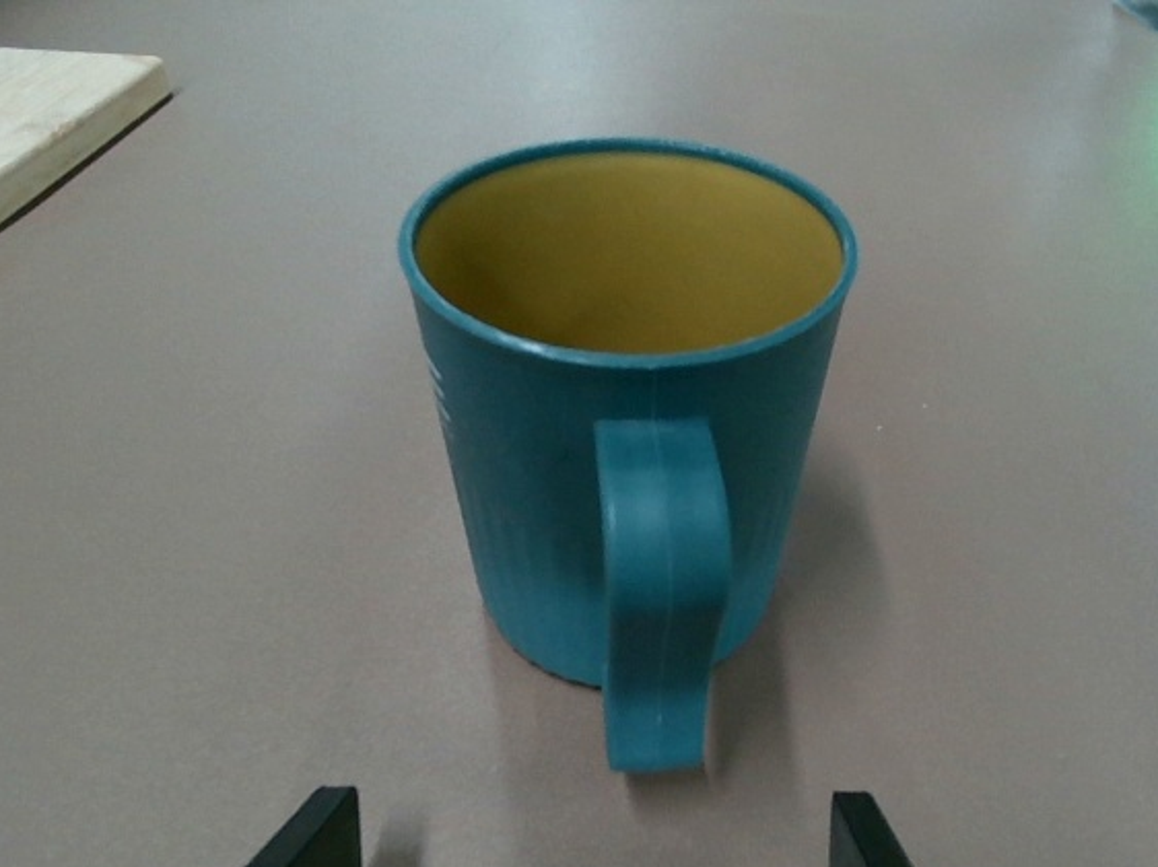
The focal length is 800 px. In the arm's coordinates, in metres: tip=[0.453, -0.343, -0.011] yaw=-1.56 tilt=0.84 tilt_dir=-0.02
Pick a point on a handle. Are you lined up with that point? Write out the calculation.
Handle: pixel (664, 587)
Spot straight below the gripper: (599, 804)
Gap right in the image: about 0.011 m
Gap up in the image: about 0.003 m
Image right, in the arm's axes = (cos(yaw), sin(yaw)) = (cos(-1.56), sin(-1.56)) = (0.011, -1.000)
Image up, in the arm's axes = (-sin(yaw), cos(yaw)) = (1.000, 0.011)
Move = gap right * image right + gap up * image up = 0.011 * (0.011, -1.000) + 0.003 * (1.000, 0.011) = (0.003, -0.011) m
Goal = tip + move = (0.453, -0.343) + (0.003, -0.011) = (0.456, -0.354) m
Distance to move = sqrt(0.003^2 + (-0.011)^2) = 0.011 m
Lined up (within 0.02 m)? 0.011 < 0.02, so yes
